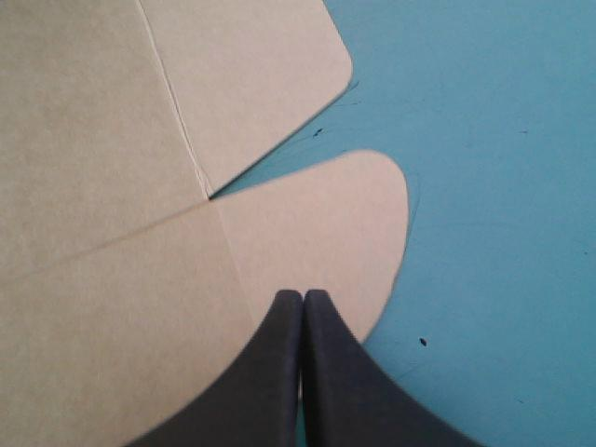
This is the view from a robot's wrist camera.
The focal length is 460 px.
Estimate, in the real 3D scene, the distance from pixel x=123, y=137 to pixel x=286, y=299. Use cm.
15.7
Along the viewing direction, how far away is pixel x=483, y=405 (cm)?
19.8
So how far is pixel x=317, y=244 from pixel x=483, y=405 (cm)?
9.9
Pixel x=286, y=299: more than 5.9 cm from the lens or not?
yep
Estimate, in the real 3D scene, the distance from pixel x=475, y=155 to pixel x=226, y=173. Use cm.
12.5
